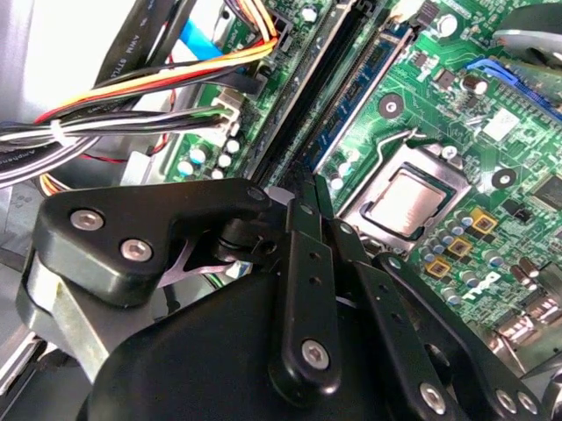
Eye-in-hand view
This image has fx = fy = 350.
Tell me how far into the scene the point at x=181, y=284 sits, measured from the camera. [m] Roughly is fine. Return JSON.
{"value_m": 0.24}
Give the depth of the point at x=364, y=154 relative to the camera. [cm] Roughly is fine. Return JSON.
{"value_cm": 18}
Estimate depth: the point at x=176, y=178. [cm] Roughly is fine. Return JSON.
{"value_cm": 19}
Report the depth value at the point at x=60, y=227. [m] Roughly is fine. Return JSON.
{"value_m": 0.07}
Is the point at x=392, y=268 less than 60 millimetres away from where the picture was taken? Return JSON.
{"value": false}
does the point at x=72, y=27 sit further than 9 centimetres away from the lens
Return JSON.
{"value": true}
